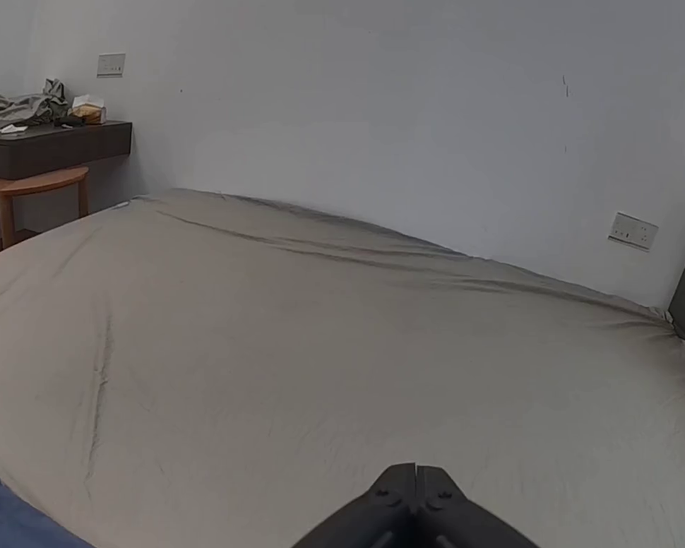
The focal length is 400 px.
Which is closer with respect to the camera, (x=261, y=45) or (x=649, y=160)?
(x=649, y=160)

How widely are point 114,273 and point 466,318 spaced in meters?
0.817

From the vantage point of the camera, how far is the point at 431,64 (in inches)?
46.27

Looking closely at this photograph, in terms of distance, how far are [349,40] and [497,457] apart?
1282 millimetres

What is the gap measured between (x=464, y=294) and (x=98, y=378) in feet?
2.794

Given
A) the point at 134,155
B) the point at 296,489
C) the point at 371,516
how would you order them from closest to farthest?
the point at 371,516, the point at 296,489, the point at 134,155

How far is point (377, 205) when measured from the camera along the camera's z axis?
54.64 inches

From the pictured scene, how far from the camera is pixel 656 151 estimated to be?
1.037 meters

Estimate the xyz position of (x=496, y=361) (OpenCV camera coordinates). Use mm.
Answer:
(300, 172, 739)

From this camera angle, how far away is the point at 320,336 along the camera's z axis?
741 mm

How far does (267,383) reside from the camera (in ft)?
1.958

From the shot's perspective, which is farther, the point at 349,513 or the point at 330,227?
the point at 330,227

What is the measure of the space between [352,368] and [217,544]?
0.373 metres

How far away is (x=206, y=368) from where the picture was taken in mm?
607

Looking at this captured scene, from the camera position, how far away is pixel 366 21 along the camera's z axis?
1.179 metres

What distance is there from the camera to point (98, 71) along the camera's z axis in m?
1.506

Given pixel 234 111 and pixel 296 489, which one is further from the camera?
pixel 234 111

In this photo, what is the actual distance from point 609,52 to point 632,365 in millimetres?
994

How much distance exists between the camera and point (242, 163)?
4.826 ft

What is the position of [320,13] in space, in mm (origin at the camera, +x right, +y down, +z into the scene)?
(-109, -888, 1208)

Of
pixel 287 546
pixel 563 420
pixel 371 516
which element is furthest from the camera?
pixel 563 420

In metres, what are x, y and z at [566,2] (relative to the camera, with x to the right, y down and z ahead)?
(0.668, -0.900, 0.970)

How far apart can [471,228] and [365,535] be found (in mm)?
1340
